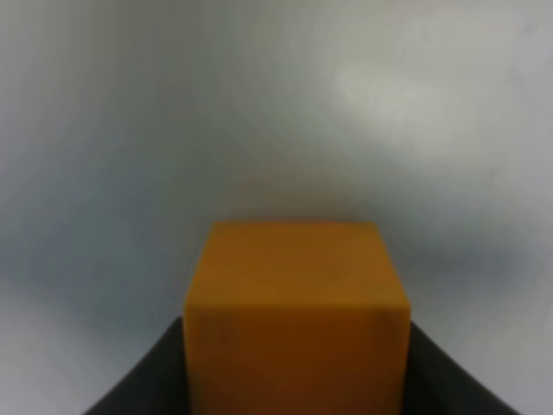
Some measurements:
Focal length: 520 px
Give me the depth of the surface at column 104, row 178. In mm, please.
144 mm.
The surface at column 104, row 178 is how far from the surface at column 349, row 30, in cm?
7.6 cm.
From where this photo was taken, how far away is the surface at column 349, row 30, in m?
0.128 m.
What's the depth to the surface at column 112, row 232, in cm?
15.0 cm.
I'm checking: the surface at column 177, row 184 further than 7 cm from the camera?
Yes.
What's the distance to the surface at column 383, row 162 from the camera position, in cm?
13.9 cm.
